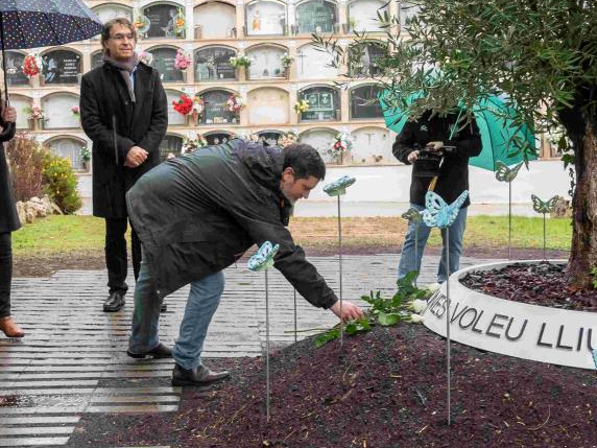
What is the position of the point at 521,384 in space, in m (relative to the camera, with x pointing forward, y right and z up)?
(2.78, 0.74, -0.53)

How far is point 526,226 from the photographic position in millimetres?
11335

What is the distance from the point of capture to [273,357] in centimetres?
396

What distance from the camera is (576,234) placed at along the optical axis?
345 cm

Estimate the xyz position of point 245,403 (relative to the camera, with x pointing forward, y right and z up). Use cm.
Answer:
(333, -20, -69)

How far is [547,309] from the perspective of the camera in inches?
120

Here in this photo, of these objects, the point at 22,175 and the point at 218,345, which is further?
the point at 22,175

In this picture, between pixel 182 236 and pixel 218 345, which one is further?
pixel 218 345

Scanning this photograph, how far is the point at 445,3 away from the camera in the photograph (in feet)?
9.55

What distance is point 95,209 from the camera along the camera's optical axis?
5056 millimetres

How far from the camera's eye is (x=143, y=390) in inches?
153

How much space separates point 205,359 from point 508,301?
1.76 m

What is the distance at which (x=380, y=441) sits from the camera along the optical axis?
107 inches

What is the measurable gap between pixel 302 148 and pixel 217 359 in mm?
1573

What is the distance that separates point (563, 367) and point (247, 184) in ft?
4.48

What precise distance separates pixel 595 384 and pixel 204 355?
226 cm

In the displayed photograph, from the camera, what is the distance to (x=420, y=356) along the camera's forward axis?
310 centimetres

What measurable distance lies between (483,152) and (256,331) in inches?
72.4

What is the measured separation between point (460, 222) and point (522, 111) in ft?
7.42

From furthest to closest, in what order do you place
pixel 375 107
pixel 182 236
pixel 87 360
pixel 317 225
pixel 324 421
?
1. pixel 375 107
2. pixel 317 225
3. pixel 87 360
4. pixel 182 236
5. pixel 324 421

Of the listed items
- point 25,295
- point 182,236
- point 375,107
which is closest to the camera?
point 182,236

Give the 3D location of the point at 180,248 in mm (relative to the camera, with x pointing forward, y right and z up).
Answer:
(3491, -475, -96)

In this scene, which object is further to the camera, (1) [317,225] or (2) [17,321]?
(1) [317,225]
